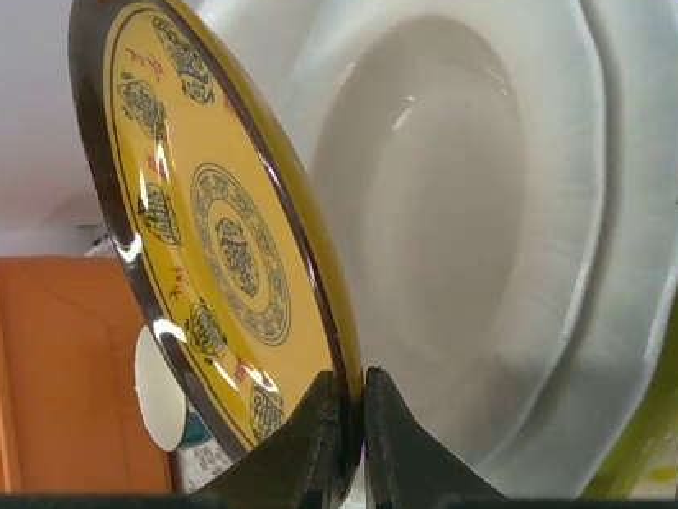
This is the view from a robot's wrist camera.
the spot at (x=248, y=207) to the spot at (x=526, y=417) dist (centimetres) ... 9
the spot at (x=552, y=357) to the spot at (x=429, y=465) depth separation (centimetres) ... 5
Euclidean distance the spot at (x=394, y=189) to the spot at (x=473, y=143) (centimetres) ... 4
